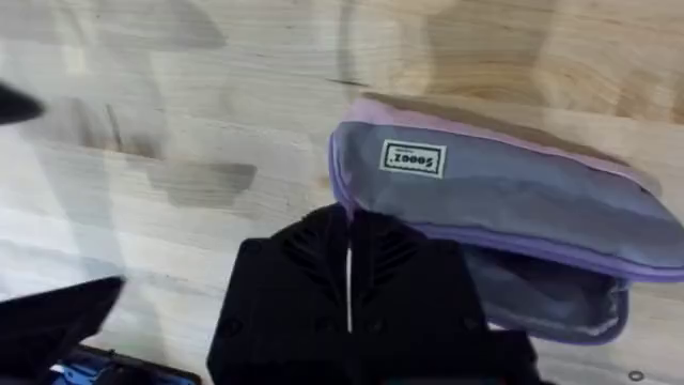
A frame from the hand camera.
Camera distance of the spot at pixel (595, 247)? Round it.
Approx. 21cm.
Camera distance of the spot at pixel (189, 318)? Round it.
Approx. 44cm.
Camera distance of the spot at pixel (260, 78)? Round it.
Approx. 30cm.
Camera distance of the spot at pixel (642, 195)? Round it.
Approx. 24cm.
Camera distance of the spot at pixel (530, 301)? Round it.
Approx. 24cm.
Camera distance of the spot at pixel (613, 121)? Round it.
Approx. 26cm.
